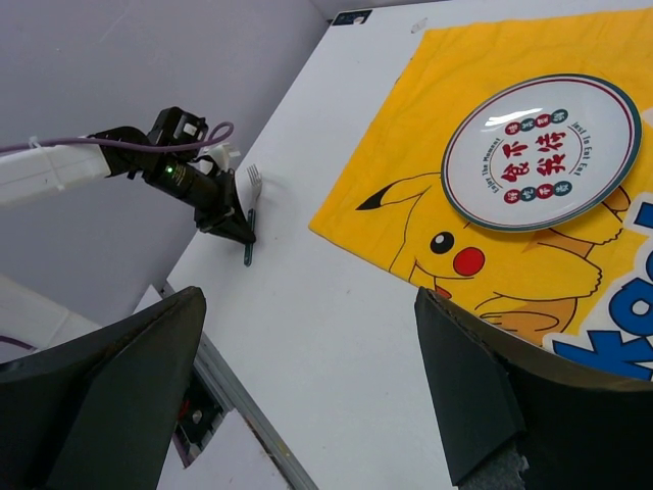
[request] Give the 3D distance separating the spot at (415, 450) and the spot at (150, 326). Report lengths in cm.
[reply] 37.9cm
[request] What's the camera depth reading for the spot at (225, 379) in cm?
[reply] 62.2cm
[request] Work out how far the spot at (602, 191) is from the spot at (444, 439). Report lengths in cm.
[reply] 37.2cm
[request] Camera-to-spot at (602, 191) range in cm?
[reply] 38.3cm
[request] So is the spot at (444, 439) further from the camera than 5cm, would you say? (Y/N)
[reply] Y
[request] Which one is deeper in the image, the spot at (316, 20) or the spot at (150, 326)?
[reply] The spot at (316, 20)
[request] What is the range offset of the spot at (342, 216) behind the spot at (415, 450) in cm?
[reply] 19.8cm
